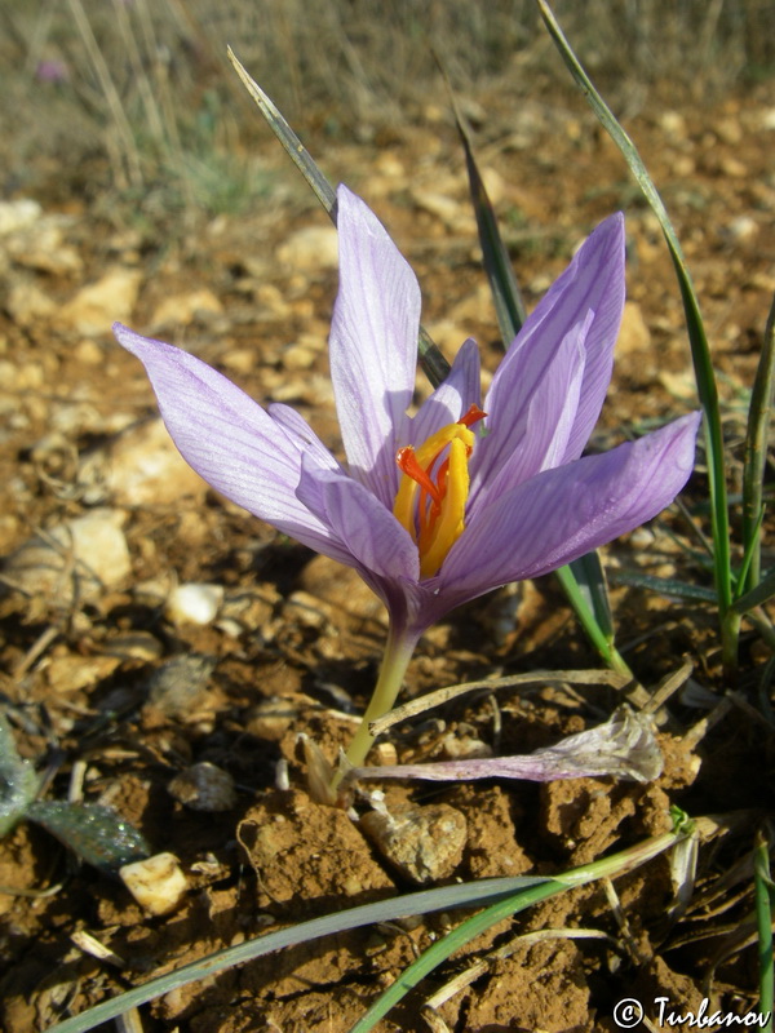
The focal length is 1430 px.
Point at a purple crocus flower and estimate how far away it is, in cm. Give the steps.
Pixel: (444, 455)
Endpoints: (181, 444), (692, 439)
Apparent span = sqrt((692 - 181)^2 + (444 - 439)^2) = 511 px
Real span: about 5.3 cm
Distance = focal length * real span / apparent span = 1430 * 5.3 / 511 = 14.8 cm
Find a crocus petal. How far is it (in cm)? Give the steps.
Pixel: (373, 344)
Endpoints: (353, 194), (384, 504)
Apparent span = sqrt((384 - 353)^2 + (504 - 194)^2) = 312 px
Real span: about 3.5 cm
Distance = focal length * real span / apparent span = 1430 * 3.5 / 312 = 16.0 cm
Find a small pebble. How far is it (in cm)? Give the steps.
Pixel: (419, 839)
Endpoints: (361, 825), (463, 848)
Apparent span = sqrt((463 - 361)^2 + (848 - 825)^2) = 105 px
Real span: about 1.2 cm
Distance = focal length * real span / apparent span = 1430 * 1.2 / 105 = 16.3 cm
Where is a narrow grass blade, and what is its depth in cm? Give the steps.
Pixel: (327, 200)
Endpoints: (229, 48), (443, 378)
Apparent span = sqrt((443 - 229)^2 + (378 - 48)^2) = 393 px
Real span: about 4.5 cm
Distance = focal length * real span / apparent span = 1430 * 4.5 / 393 = 16.4 cm
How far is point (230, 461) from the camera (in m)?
0.145
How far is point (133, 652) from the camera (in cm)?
20.8
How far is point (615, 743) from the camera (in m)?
0.162
